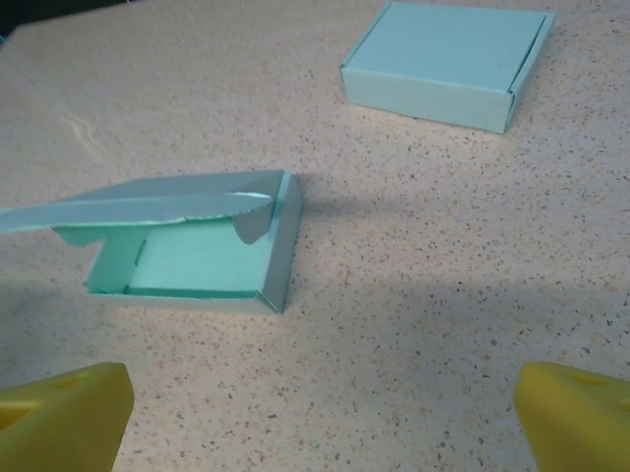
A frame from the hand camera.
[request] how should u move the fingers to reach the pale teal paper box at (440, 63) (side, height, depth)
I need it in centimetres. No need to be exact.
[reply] 10 centimetres to the right, 6 centimetres up, 28 centimetres forward
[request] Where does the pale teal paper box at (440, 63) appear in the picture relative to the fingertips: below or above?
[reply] above
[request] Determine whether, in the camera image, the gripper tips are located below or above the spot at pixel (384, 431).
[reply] above
